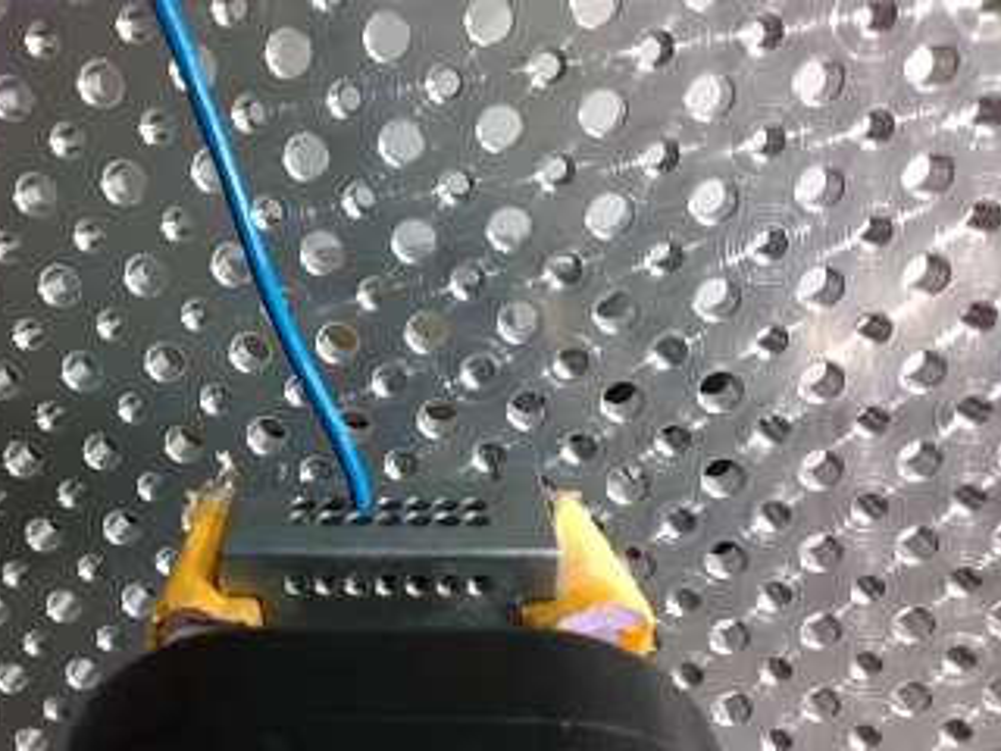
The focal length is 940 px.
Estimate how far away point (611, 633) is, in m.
0.113
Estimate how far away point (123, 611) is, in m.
0.238
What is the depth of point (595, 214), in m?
0.193
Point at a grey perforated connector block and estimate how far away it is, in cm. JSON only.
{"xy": [430, 561], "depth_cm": 11.3}
